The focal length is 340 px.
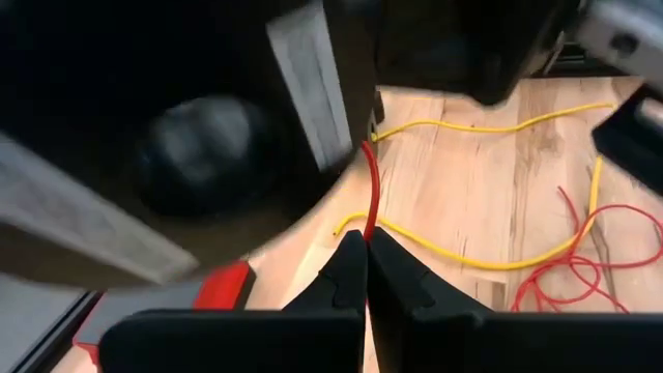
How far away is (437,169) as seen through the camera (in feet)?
1.20

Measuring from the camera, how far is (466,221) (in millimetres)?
310

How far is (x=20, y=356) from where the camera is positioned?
29.8 centimetres

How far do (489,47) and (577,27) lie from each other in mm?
22

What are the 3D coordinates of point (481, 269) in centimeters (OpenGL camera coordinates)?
(12.1, -6.6, -27.4)

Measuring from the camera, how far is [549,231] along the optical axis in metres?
0.28

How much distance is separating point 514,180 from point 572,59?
0.705 feet

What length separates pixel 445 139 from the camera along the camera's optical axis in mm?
399

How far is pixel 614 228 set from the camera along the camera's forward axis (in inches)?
10.66

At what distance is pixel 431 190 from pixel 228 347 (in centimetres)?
33.4

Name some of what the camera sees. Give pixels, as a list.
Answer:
- red cord [374,194]

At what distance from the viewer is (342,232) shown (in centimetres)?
33.7

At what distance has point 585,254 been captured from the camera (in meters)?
0.26

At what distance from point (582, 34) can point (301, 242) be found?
11.24 inches

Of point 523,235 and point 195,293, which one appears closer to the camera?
point 195,293

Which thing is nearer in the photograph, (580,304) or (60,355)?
(580,304)

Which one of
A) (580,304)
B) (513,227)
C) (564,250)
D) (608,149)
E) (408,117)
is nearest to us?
(608,149)

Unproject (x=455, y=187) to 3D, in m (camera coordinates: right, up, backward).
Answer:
(0.124, 0.003, -0.344)
